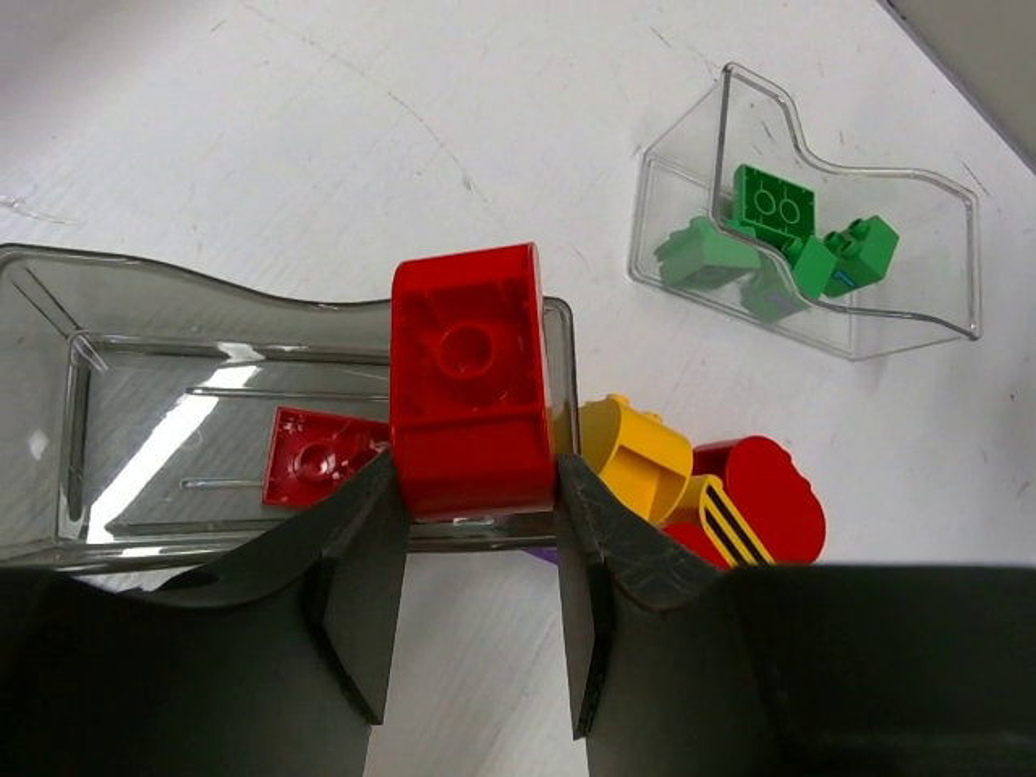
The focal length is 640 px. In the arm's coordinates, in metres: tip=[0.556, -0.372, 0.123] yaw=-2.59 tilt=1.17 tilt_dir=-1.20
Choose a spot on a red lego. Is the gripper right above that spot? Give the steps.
Red lego: pixel (473, 445)
Going straight down, the gripper lands at: (483, 466)
Gap right in the image ≈ -0.010 m
Gap up in the image ≈ 0.001 m
Image right, in the arm's axes = (cos(yaw), sin(yaw)) = (cos(-2.59), sin(-2.59)) = (-0.852, -0.524)
Image up, in the arm's axes = (-sin(yaw), cos(yaw)) = (0.524, -0.852)
Move = gap right · image right + gap up · image up = -0.010 · (-0.852, -0.524) + 0.001 · (0.524, -0.852) = (0.009, 0.004) m
Goal = tip + move = (0.556, -0.372) + (0.009, 0.004) = (0.565, -0.368) m
Length of the move = √(0.009² + 0.004²) = 0.010 m
Lined up (within 0.02 m)? 0.010 < 0.02, so yes
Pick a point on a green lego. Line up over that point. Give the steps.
Green lego: pixel (865, 246)
Going straight down, the gripper lands at: (483, 466)
Gap right in the image ≈ 0.231 m
Gap up in the image ≈ 0.134 m
Image right, in the arm's axes = (cos(yaw), sin(yaw)) = (cos(-2.59), sin(-2.59)) = (-0.852, -0.524)
Image up, in the arm's axes = (-sin(yaw), cos(yaw)) = (0.524, -0.852)
Move = gap right · image right + gap up · image up = 0.231 · (-0.852, -0.524) + 0.134 · (0.524, -0.852) = (-0.127, -0.235) m
Goal = tip + move = (0.556, -0.372) + (-0.127, -0.235) = (0.429, -0.607) m
Length of the move = √((-0.127)² + (-0.235)²) = 0.267 m
Lined up to begin with (within 0.02 m)? 0.267 ≥ 0.02, so no
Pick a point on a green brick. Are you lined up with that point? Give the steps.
Green brick: pixel (700, 259)
Going straight down, the gripper lands at: (483, 466)
Gap right in the image ≈ 0.128 m
Gap up in the image ≈ 0.108 m
Image right, in the arm's axes = (cos(yaw), sin(yaw)) = (cos(-2.59), sin(-2.59)) = (-0.852, -0.524)
Image up, in the arm's axes = (-sin(yaw), cos(yaw)) = (0.524, -0.852)
Move = gap right · image right + gap up · image up = 0.128 · (-0.852, -0.524) + 0.108 · (0.524, -0.852) = (-0.052, -0.159) m
Goal = tip + move = (0.556, -0.372) + (-0.052, -0.159) = (0.504, -0.531) m
Length of the move = √((-0.052)² + (-0.159)²) = 0.167 m
Lined up (within 0.02 m)? 0.167 ≥ 0.02, so no
